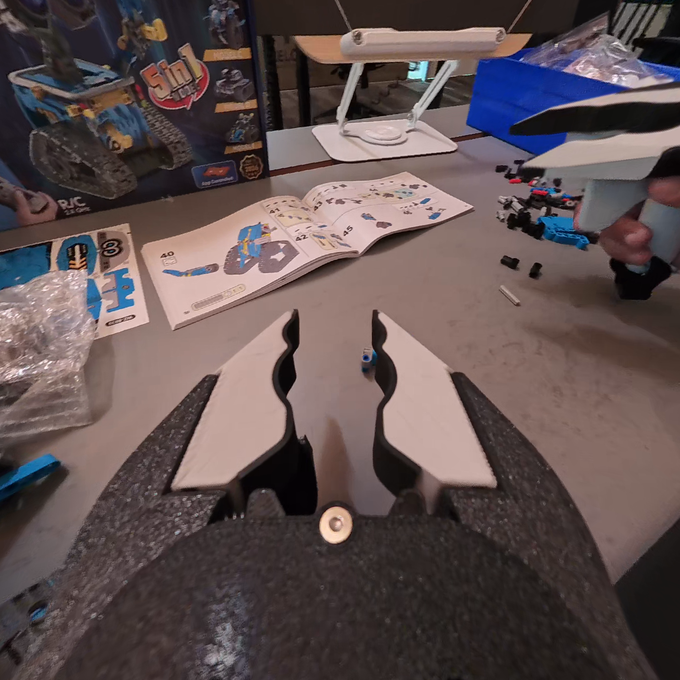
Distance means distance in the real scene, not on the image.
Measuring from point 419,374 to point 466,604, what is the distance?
0.058m

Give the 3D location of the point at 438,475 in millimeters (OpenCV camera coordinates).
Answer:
(22, 30, 64)

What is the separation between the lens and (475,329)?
9.47 inches

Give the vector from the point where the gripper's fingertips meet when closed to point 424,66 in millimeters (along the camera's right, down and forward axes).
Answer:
(1011, -3245, 3247)

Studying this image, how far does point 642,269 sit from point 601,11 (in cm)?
181.9

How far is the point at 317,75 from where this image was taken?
299.7 cm

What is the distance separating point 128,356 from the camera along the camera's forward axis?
21.5cm

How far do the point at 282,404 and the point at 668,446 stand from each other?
0.833 feet

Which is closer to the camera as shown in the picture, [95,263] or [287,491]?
[287,491]

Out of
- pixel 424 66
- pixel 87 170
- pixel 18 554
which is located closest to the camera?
pixel 18 554

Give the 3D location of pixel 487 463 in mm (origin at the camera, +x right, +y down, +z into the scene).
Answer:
(34, 29, 66)

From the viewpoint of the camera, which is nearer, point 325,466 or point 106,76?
point 325,466

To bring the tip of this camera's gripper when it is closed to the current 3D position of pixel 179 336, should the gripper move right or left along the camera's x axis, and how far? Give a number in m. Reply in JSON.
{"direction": "left", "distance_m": 0.129}

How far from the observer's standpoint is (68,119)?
268 millimetres

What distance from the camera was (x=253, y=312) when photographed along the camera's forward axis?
246 mm

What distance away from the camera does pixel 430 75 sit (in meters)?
3.401

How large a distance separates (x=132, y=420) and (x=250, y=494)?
0.166 meters

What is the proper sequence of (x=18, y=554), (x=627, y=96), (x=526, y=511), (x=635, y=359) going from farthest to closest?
(x=635, y=359)
(x=627, y=96)
(x=18, y=554)
(x=526, y=511)

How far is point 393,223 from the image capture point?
316mm

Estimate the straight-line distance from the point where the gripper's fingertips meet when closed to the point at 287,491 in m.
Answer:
0.106

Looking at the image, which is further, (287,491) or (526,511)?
(287,491)

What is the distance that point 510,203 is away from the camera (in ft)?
1.207

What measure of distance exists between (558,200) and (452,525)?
1.537 ft

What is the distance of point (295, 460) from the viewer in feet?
0.260

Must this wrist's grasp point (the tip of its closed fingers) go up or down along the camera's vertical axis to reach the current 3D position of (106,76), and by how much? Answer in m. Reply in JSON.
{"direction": "up", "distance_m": 0.225}

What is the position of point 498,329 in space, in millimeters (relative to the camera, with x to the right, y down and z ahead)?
(134, -9, 241)

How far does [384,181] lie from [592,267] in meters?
0.269
